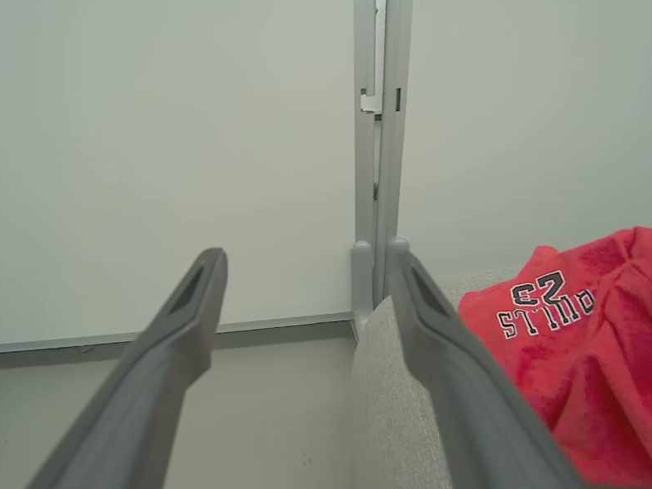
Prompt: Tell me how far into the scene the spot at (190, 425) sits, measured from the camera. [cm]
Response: 66.2 cm.

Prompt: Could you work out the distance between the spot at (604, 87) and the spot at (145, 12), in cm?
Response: 70.8 cm.

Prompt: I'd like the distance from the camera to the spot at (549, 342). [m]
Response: 0.255 m.

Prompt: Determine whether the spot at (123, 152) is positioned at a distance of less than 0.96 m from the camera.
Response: Yes.

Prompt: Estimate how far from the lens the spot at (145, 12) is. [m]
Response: 0.522 m.

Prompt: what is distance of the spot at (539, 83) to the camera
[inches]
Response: 25.3 in.

